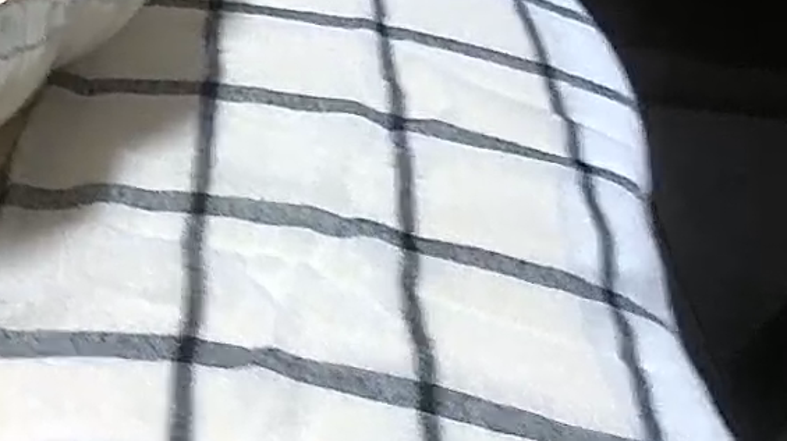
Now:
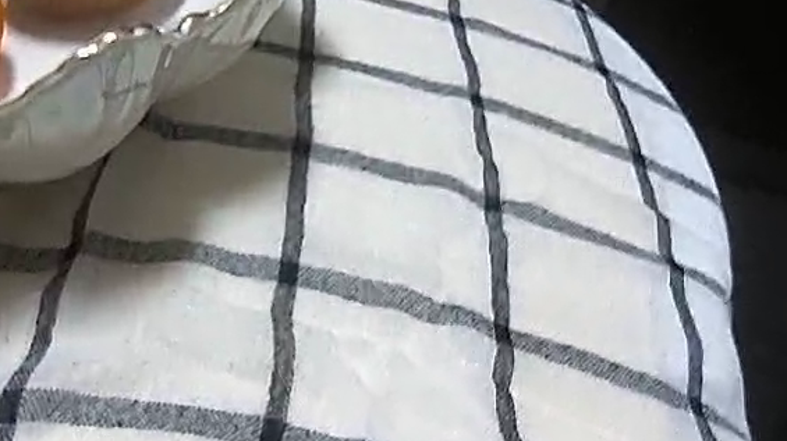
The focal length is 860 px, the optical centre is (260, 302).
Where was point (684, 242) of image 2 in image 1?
[594, 144]
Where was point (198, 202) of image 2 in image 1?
[113, 148]
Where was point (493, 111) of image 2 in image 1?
[399, 39]
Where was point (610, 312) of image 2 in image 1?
[518, 213]
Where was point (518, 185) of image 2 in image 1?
[424, 104]
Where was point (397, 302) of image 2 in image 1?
[303, 220]
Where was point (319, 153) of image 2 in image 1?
[227, 92]
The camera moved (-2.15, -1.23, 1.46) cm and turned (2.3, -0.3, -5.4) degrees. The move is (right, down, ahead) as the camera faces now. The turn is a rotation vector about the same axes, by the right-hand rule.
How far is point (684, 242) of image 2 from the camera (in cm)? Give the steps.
Match in image 1: (594, 144)
Lens distortion: too large to triangulate
Depth by eye ≈ 26.1 cm
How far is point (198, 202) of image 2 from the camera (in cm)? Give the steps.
Match in image 1: (113, 148)
Lens distortion: small
Corrected for the turn = (113, 148) rotated by (-2.3, 0.3, 5.4) degrees = (132, 171)
Disparity in x = 132 − 198 = -66 px
Pixels from centre = 132 − 260 = -128 px
Depth = (focal length × move right − pixels from centre × move ahead) ÷ disparity = (860 × (-2.15) − (-128) × 1.46) ÷ (-66) = (-1849 − (-186.88)) ÷ (-66) = -1662.12 ÷ (-66) = 25.2 cm
